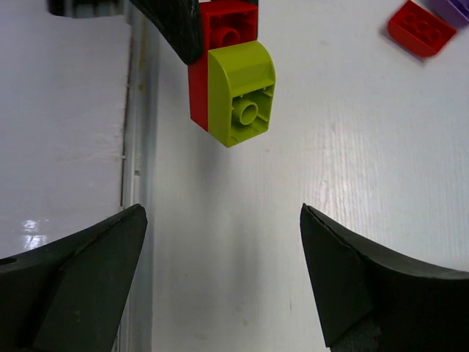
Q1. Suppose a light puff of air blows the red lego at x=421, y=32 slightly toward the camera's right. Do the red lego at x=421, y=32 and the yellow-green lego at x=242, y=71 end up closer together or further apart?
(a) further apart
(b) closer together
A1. a

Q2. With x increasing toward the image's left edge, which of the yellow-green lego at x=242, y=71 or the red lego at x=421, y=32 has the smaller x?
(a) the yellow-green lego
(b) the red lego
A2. b

